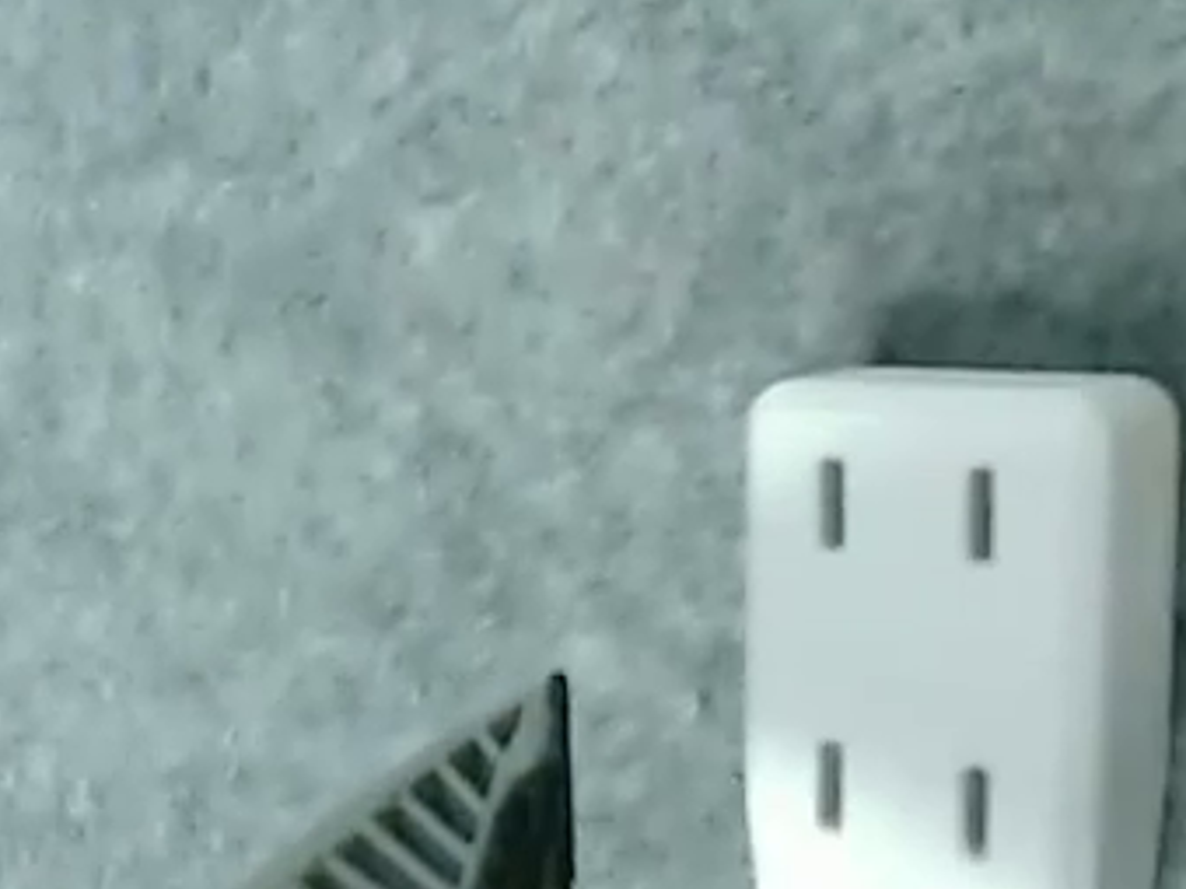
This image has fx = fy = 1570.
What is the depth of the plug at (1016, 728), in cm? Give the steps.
Real size: about 3.6 cm
Endpoints: (745, 725), (1165, 731)
Size in the image = sqrt((1165 - 745)^2 + (731 - 725)^2) = 420 px
Distance from the camera = focal length * real size / size in the image = 1570 * 3.6 / 420 = 13.5 cm
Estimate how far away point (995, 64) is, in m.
0.144
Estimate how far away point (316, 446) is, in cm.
19.6
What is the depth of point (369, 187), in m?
0.188
